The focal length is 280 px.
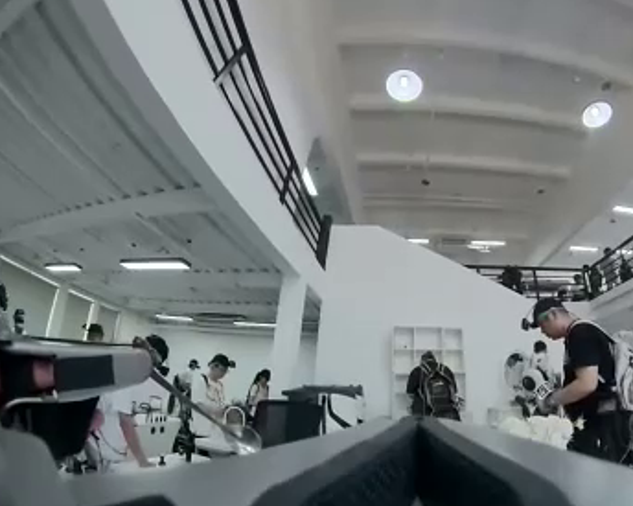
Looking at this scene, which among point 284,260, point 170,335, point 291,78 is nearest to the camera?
point 284,260

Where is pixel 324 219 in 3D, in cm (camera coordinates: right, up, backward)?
(14.8, 64.7, -557.2)

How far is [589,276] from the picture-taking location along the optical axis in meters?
5.141

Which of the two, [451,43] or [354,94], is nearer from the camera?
[451,43]

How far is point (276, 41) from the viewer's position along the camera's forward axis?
3495 mm

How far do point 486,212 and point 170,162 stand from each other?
866.0 cm

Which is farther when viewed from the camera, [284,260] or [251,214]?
[284,260]

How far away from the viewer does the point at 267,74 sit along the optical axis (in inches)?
134.82

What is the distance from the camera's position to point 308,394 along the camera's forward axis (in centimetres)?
275.2

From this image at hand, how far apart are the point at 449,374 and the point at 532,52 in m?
5.871

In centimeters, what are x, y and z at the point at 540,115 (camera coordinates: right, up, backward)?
(474.0, 339.2, -464.2)

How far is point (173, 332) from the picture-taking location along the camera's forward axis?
7.976m

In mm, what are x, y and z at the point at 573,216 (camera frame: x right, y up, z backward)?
(7296, 1330, -5812)

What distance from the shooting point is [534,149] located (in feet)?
18.034

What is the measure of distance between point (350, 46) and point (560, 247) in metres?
8.465

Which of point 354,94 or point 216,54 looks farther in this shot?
point 354,94

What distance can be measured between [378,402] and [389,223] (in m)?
7.002

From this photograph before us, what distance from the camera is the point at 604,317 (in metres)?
4.224

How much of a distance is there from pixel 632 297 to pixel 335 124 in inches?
289.76

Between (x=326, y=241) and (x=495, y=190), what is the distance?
216.67 inches

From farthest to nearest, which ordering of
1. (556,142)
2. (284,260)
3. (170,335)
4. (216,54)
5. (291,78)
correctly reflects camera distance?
(170,335), (556,142), (291,78), (284,260), (216,54)

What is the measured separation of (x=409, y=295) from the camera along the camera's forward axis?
424.4cm

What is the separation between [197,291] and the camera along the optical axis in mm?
6143
